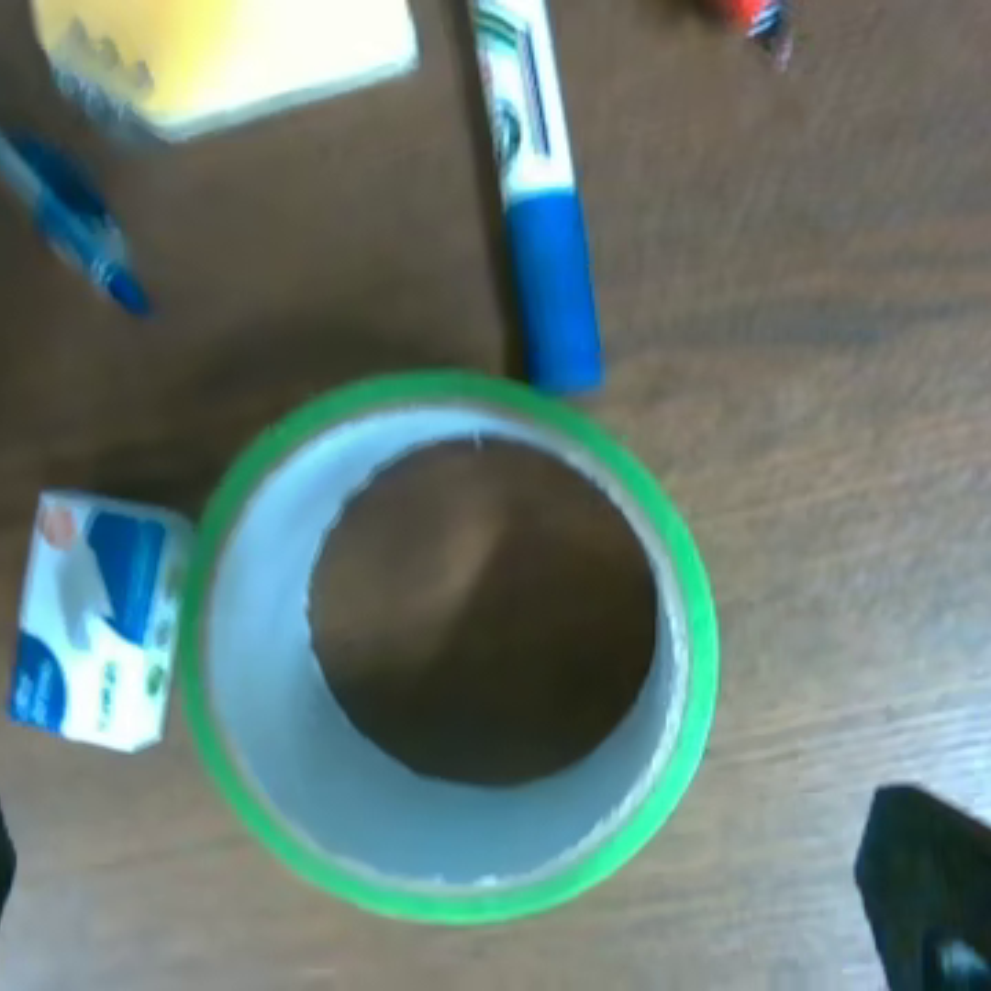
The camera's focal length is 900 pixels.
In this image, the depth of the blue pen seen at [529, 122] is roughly 7 inches.
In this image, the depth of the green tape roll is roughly 6 inches.
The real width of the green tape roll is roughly 3 inches.
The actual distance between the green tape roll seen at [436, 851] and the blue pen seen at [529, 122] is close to 6 inches.
